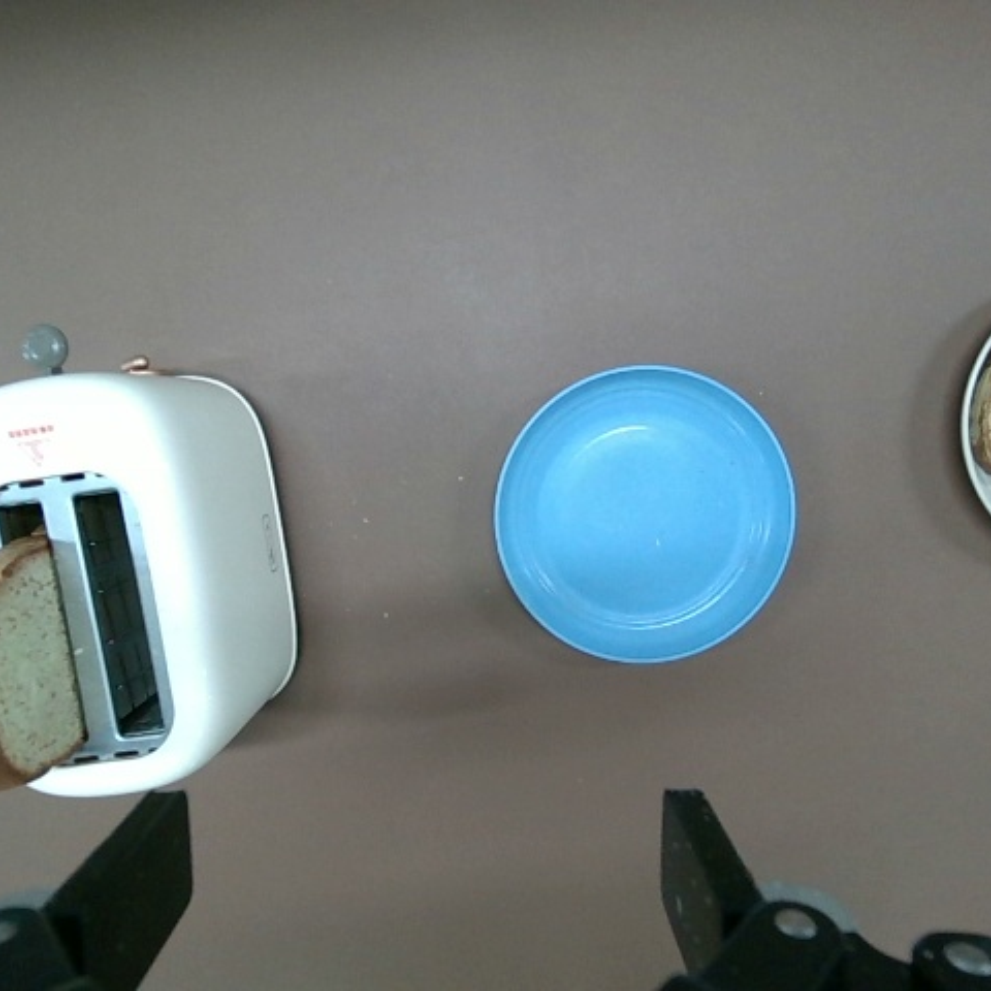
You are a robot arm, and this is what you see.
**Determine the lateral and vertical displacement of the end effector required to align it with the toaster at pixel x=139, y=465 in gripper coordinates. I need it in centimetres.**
The gripper should go 16.0 cm left and 6.1 cm up.

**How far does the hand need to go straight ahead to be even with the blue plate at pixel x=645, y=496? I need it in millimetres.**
386 mm from the fingertips.

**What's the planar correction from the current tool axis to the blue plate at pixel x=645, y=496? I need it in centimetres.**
It's 12.2 cm right and 3.4 cm up.

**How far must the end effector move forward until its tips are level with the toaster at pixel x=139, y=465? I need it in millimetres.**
241 mm more.

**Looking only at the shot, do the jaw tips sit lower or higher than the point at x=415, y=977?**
In the shot, the jaw tips appear higher than the point at x=415, y=977.

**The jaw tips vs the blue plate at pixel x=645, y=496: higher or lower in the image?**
In the image, the jaw tips appear lower than the blue plate at pixel x=645, y=496.

